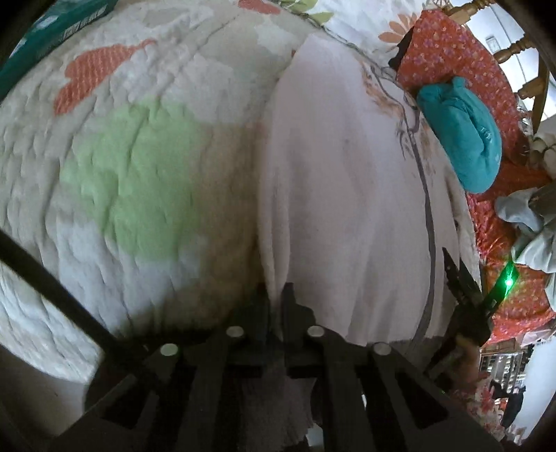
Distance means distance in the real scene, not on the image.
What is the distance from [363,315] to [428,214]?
17.2 cm

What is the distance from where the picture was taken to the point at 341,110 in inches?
7.36

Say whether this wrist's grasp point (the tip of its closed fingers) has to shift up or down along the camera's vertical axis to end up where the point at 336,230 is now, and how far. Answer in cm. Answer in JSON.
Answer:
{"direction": "up", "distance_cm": 3.6}

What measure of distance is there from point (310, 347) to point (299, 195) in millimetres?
89

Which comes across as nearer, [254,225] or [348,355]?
[348,355]

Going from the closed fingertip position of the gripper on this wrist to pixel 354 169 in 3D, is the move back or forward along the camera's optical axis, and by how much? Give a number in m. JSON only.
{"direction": "forward", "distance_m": 0.036}

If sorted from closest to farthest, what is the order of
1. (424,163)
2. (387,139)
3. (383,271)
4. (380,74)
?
1. (383,271)
2. (387,139)
3. (424,163)
4. (380,74)

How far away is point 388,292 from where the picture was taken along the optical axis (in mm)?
156

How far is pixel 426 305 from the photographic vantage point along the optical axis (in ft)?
0.616

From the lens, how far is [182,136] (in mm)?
105

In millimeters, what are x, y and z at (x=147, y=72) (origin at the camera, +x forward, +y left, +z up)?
(95, 88, 110)

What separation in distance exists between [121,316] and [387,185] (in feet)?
0.773

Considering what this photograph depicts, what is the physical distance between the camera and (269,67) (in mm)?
169

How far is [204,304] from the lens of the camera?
0.104m

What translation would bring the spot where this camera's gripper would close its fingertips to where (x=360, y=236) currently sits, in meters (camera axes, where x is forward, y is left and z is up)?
(0.018, -0.063, 0.032)

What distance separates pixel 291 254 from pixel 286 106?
12.0 centimetres

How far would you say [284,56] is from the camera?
0.190m

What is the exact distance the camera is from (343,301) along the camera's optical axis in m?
0.127

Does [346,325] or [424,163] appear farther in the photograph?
[424,163]

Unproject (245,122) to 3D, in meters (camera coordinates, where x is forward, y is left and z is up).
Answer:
(0.129, 0.020, 0.075)

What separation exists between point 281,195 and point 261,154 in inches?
1.19

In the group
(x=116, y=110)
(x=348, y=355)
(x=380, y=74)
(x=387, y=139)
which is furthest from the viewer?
(x=380, y=74)

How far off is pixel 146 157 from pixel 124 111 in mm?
38

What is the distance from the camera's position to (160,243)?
0.094 meters

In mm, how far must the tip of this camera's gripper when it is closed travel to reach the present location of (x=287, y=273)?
18

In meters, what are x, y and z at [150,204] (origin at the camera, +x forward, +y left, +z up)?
(0.093, 0.062, 0.014)

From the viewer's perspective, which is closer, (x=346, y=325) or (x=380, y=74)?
(x=346, y=325)
